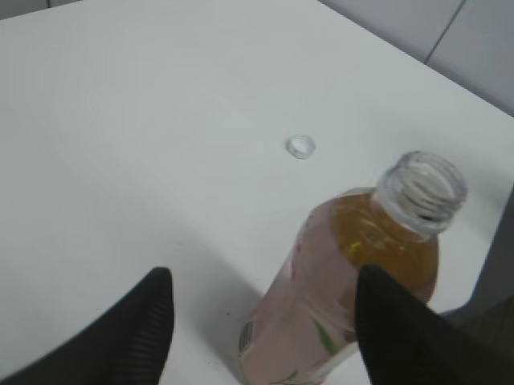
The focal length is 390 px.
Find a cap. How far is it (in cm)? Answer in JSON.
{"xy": [300, 146], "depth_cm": 45.7}
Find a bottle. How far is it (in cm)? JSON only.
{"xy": [338, 264], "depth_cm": 16.6}
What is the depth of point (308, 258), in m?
0.177
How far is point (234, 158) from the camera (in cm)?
42.3
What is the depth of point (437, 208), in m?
0.143
